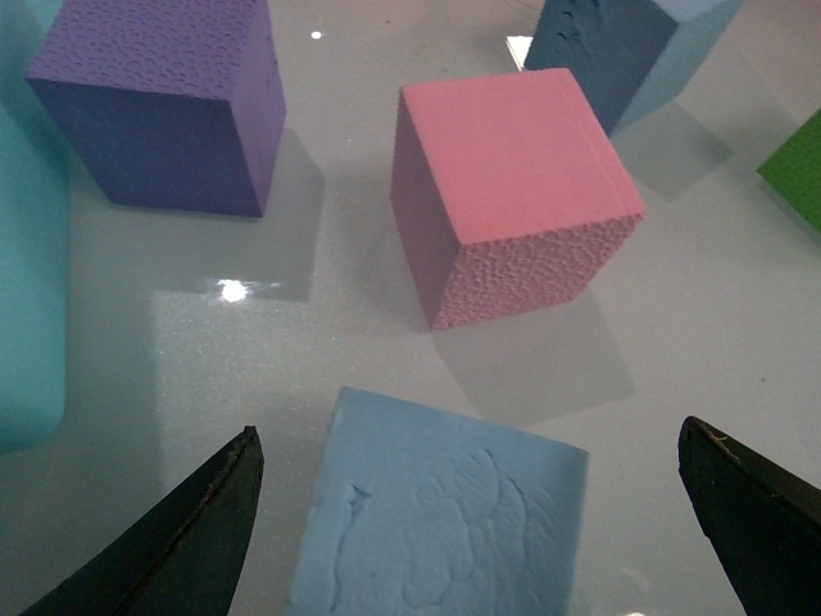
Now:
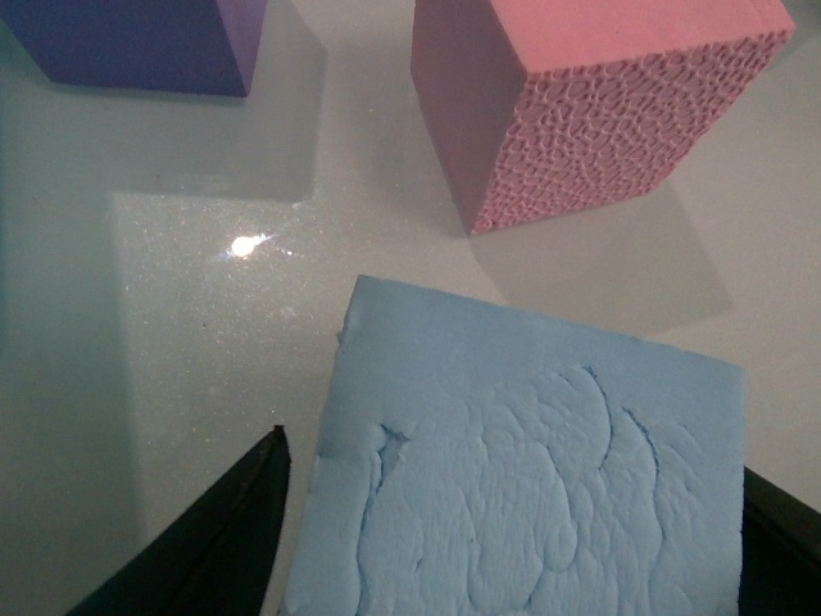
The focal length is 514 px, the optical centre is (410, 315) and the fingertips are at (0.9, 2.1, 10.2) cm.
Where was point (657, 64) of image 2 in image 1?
[552, 235]
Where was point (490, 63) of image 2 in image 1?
[440, 227]
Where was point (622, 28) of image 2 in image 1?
[527, 212]
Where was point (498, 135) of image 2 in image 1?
[445, 274]
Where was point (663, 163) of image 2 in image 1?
[577, 283]
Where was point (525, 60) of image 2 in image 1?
[459, 236]
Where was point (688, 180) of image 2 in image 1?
[604, 287]
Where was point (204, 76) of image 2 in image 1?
[230, 202]
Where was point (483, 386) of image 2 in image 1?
[419, 462]
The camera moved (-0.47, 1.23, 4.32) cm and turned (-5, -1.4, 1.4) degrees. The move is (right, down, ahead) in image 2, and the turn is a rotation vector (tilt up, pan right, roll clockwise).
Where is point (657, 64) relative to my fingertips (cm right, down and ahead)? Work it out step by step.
In image 1: (552, 235)
Lens distortion: small
Without the rotation = (552, 235) rotated by (5, 1.4, -1.4) degrees = (566, 184)
Disparity in y = 184 - 64 = 120 px
Pixels from centre = 184 - 315 = -131 px
Depth = (focal length * move down - pixels from centre * move ahead) / disparity = (514 * 1.23 - (-131) * 4.32) / 120 = (632.22 - (-565.92)) / 120 = 1198.14 / 120 = 10.0 cm
Right of the camera = (x - centre x) * depth / focal length = (657 - 410) * 10.0 / 514 = 4.8 cm
Down from the camera = (y - centre y) * depth / focal length = (64 - 315) * 10.0 / 514 = -4.9 cm
From the fingertips = (right, down, depth) - fingertips = (4.8, -4.9, 10.0) - (0.9, 2.1, 10.2) = (3.9, -7.0, -0.2) cm
Between the fingers? no
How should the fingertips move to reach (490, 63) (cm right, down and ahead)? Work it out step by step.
In image 1: (440, 227)
Lens distortion: small
Without the rotation = (440, 227) rotated by (5, 1.4, -1.4) degrees = (451, 179)
Disparity in y = 179 - 63 = 116 px
Pixels from centre = 179 - 315 = -136 px
Depth = (focal length * move down - pixels from centre * move ahead) / disparity = (514 * 1.23 - (-136) * 4.32) / 116 = (632.22 - (-587.52)) / 116 = 1219.74 / 116 = 10.5 cm
Right of the camera = (x - centre x) * depth / focal length = (490 - 410) * 10.5 / 514 = 1.6 cm
Down from the camera = (y - centre y) * depth / focal length = (63 - 315) * 10.5 / 514 = -5.1 cm
From the fingertips = (right, down, depth) - fingertips = (1.6, -5.1, 10.5) - (0.9, 2.1, 10.2) = (0.7, -7.2, 0.3) cm
Between the fingers? no
